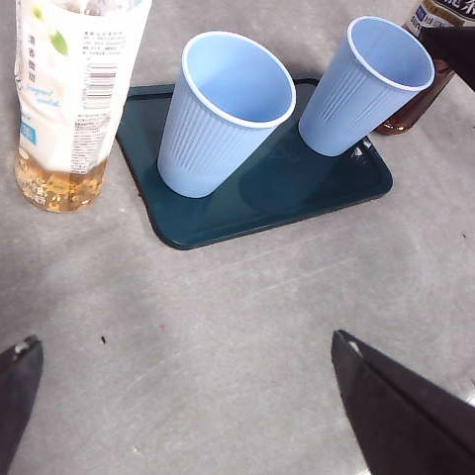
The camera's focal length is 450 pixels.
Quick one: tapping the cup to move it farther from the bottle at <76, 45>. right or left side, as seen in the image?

Left

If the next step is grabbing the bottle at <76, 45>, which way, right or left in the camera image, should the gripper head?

Left

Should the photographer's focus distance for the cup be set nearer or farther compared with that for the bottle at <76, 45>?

Farther

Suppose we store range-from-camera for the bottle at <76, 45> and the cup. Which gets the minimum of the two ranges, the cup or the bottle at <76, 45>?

The bottle

